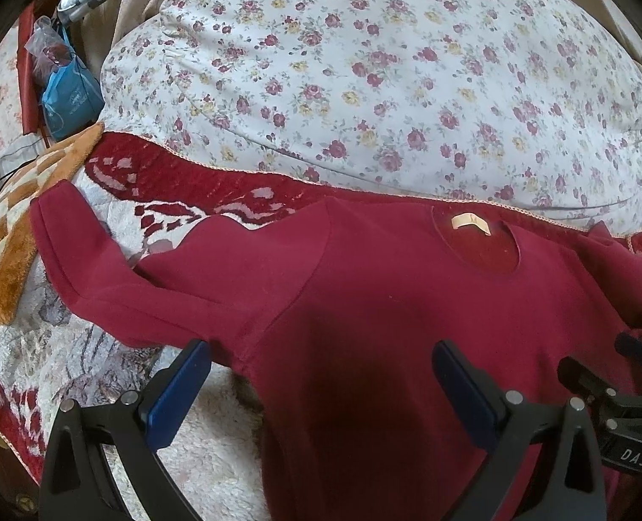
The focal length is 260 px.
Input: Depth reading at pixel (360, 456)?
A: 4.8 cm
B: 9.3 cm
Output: B: 9.3 cm
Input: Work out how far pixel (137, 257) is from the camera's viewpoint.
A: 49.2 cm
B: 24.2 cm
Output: B: 24.2 cm
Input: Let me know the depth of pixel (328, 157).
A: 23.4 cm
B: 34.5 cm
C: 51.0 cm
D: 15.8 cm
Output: B: 34.5 cm
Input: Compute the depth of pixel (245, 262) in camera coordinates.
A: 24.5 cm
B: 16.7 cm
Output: B: 16.7 cm
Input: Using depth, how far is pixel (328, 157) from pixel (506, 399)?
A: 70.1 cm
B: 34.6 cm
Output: B: 34.6 cm
